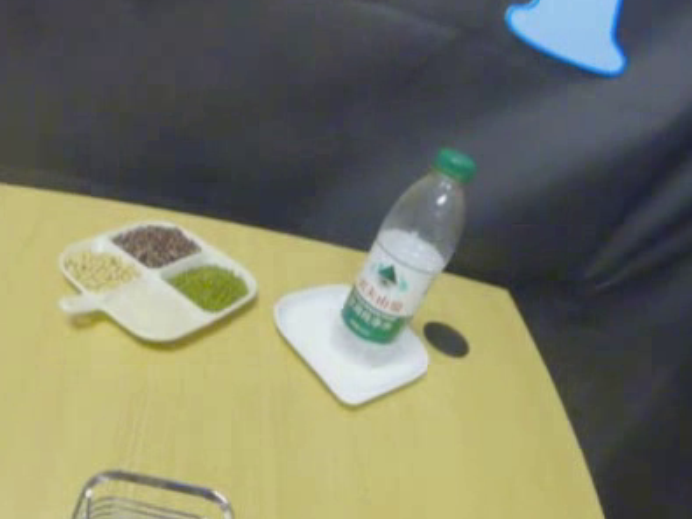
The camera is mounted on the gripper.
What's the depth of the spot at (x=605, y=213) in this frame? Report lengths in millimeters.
732 millimeters
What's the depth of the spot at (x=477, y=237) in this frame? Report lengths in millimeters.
755 millimeters
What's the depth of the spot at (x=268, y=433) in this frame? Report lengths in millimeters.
403 millimeters
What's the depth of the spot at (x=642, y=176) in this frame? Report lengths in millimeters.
696 millimeters
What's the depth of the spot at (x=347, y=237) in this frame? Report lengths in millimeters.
753 millimeters
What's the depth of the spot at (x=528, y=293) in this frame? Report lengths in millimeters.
794 millimeters
